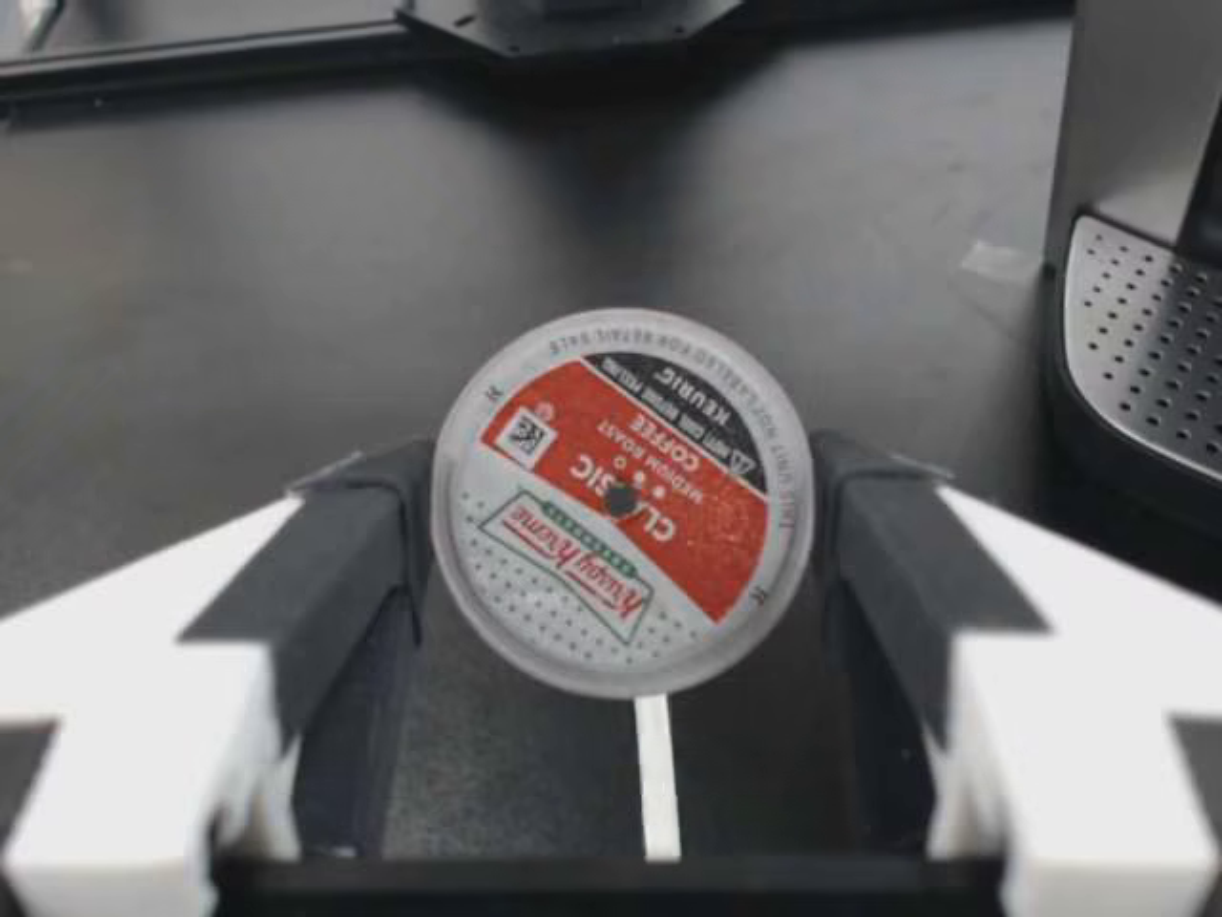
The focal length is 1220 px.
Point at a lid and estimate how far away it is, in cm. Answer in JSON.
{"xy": [625, 488], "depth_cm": 12.0}
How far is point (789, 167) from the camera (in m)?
0.530
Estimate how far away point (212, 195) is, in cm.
55.5
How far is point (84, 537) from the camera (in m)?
0.416
